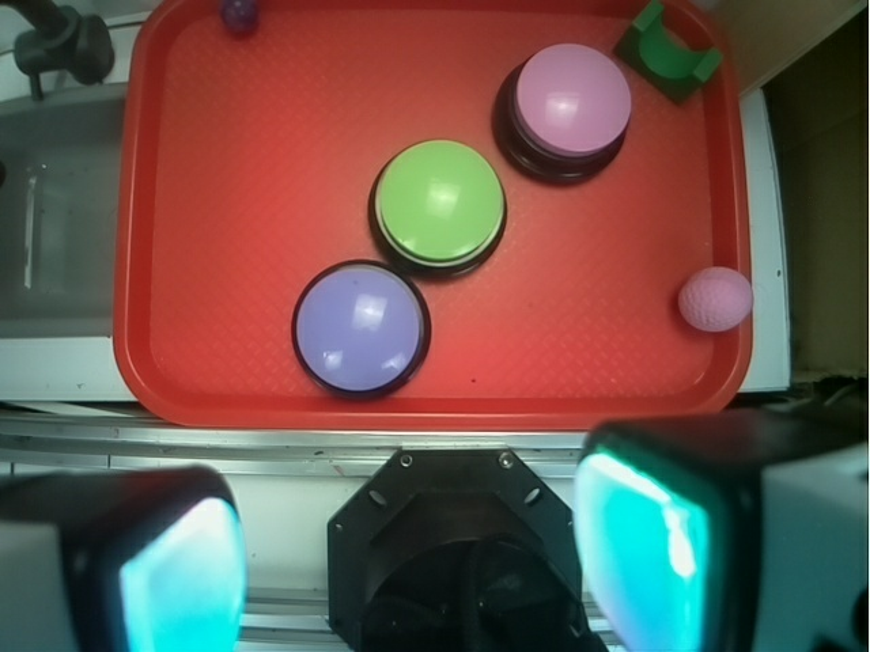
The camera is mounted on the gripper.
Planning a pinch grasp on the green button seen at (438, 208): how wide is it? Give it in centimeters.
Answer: 8.0 cm
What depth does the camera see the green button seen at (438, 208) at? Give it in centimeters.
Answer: 25.9 cm
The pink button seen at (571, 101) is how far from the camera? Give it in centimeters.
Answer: 26.1 cm
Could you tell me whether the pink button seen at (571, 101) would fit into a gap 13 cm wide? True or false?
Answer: true
